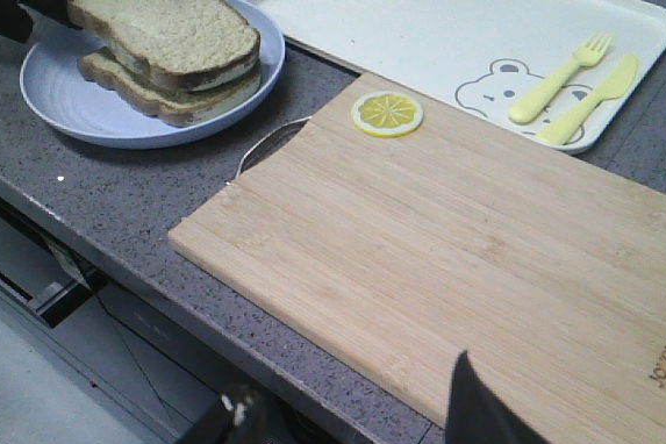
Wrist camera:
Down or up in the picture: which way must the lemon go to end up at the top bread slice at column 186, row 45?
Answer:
Up.
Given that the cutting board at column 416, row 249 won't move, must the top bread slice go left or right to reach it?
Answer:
Right.
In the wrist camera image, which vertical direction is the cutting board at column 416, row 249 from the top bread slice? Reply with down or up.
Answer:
Down.
